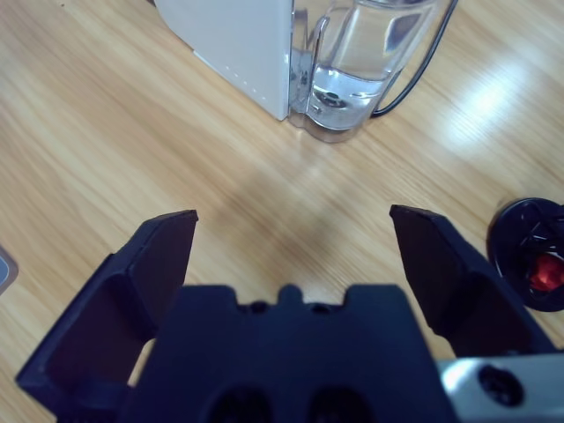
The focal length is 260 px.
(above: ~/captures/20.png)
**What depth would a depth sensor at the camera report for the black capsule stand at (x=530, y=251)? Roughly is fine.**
About 10 inches.

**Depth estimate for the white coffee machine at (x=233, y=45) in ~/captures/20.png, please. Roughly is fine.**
About 8 inches.

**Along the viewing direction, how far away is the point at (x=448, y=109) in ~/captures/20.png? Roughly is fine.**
About 11 inches.

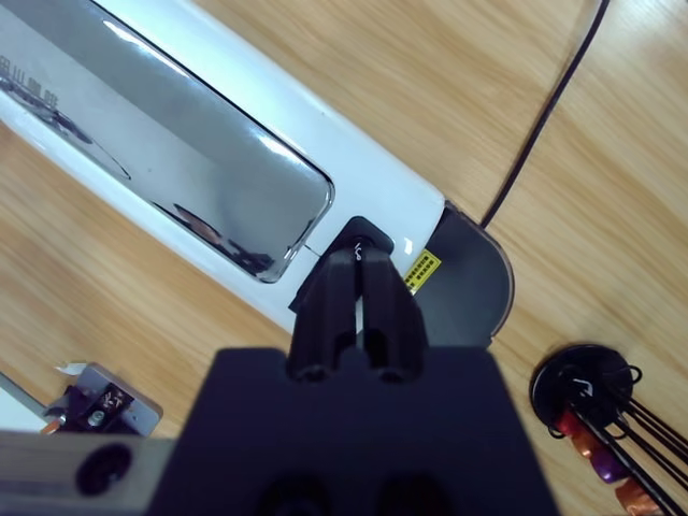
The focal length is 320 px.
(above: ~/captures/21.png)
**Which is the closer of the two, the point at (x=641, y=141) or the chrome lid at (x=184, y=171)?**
The chrome lid at (x=184, y=171).

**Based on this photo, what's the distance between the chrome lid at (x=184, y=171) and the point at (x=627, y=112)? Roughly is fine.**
About 15 inches.

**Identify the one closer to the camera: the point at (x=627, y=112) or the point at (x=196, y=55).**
The point at (x=196, y=55).

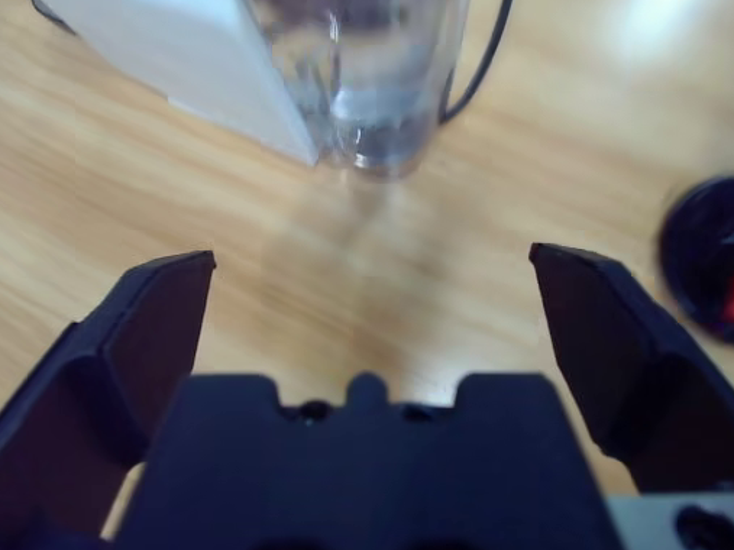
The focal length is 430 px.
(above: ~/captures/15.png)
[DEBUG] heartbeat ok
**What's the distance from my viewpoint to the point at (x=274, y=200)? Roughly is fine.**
About 12 inches.

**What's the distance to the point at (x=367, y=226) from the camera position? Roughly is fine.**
About 12 inches.

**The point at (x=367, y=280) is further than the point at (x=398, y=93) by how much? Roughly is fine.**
About 4 inches.

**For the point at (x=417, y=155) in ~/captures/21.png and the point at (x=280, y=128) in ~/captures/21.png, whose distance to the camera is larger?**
The point at (x=417, y=155) in ~/captures/21.png.

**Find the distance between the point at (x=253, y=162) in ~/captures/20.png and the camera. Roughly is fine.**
About 10 inches.

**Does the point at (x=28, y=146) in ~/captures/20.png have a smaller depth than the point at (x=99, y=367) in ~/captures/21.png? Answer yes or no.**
Yes.

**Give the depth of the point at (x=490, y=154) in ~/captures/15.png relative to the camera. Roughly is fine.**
About 12 inches.

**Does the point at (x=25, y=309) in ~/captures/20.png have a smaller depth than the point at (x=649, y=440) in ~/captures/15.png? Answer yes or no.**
No.

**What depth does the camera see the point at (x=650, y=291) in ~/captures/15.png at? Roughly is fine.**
About 11 inches.

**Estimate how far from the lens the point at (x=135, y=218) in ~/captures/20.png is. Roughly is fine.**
About 10 inches.

